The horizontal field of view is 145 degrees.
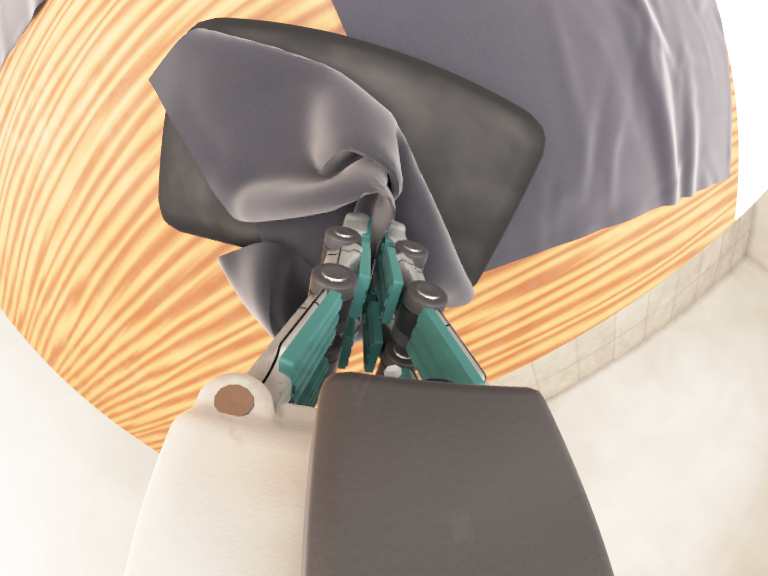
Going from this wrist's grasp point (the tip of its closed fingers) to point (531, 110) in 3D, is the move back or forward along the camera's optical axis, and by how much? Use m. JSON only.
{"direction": "forward", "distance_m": 0.066}

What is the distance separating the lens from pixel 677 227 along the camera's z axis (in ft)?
0.942

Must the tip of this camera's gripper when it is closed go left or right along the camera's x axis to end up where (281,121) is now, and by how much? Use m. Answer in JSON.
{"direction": "left", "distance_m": 0.048}

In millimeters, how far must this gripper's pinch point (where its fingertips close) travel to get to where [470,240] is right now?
85

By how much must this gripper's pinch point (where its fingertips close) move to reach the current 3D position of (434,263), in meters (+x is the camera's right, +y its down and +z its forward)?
(0.039, -0.007, 0.027)

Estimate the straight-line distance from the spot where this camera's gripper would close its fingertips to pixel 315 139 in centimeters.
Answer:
7.5

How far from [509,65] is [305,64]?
0.584 ft

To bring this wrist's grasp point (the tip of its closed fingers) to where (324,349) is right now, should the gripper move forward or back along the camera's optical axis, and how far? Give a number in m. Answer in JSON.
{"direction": "back", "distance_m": 0.063}

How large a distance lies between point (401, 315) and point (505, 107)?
146 mm

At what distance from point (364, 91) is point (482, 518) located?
16.2cm

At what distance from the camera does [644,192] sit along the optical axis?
258 millimetres

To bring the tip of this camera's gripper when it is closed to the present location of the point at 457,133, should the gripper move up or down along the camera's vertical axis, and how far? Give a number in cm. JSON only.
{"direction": "up", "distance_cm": 8.2}

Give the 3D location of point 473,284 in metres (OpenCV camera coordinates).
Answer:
(0.068, -0.003, 0.224)

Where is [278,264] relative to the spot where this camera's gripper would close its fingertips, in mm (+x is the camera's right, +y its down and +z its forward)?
(-56, -7, 31)

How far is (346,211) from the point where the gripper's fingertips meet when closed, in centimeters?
5.0

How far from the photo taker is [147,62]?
15.8 centimetres

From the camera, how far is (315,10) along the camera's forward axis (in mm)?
162

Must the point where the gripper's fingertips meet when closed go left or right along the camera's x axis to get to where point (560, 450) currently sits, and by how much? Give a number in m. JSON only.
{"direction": "right", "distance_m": 0.030}

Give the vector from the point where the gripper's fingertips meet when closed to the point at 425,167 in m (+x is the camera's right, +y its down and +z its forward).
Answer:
(0.033, -0.063, 0.018)

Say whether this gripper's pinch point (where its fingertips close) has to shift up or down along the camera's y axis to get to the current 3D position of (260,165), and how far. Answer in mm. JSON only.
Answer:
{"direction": "up", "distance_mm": 64}
